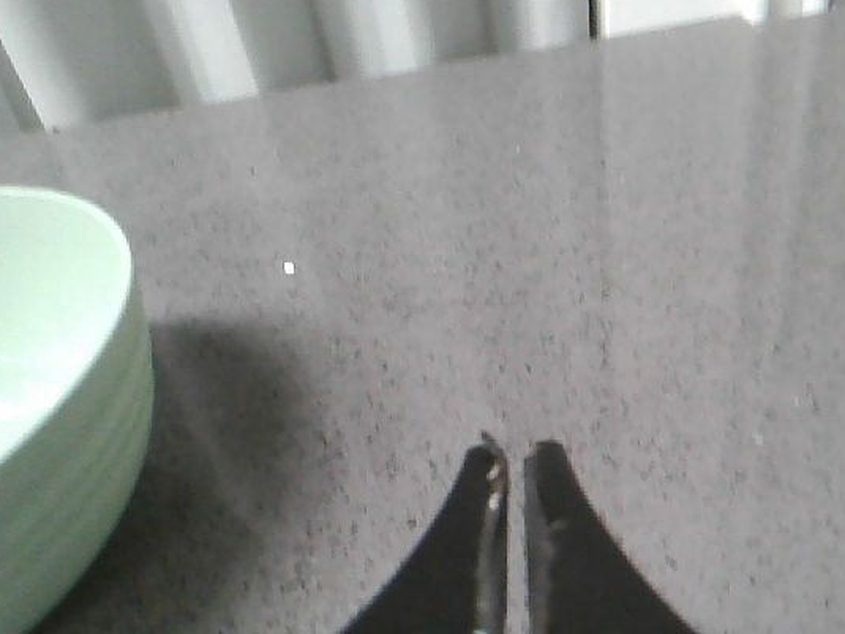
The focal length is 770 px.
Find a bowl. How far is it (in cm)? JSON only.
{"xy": [57, 402], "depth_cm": 19.9}
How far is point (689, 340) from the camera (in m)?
0.331
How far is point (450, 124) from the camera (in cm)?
53.1
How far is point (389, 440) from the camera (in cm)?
30.4
